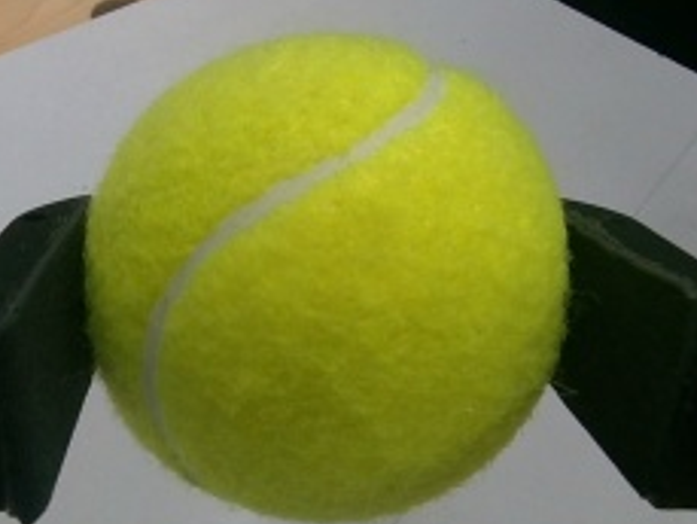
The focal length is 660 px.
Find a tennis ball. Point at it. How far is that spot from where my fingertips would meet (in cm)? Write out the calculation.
Where the fingertips would meet: at (302, 273), depth: about 10.8 cm
Tennis ball: at (324, 233), depth: about 7.6 cm
Forward = object depth - fingertip depth = 7.6 - 10.8 = -3.2 cm
Right of the fingertips: about 0.1 cm
Down from the fingertips: about -0.3 cm
Straight-line distance = sqrt(forward^2 + right^2 + down^2) = sqrt((-3.2)^2 + 0.1^2 + (-0.3)^2) = 3.2 cm
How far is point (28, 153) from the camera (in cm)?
30.9
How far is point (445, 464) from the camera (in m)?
0.086
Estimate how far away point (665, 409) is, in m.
0.082
